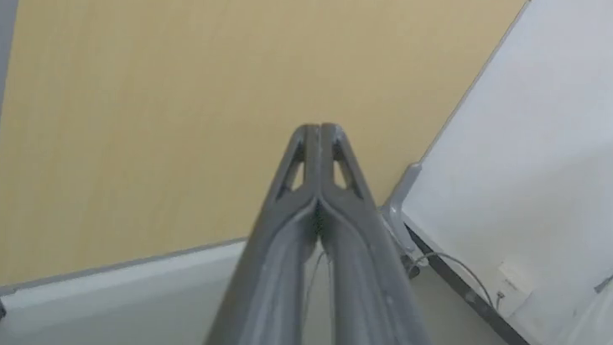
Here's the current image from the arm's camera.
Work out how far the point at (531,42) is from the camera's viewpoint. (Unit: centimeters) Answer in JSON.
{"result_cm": 99.7}
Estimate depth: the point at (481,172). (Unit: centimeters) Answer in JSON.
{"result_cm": 113.9}
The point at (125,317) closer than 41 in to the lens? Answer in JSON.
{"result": true}
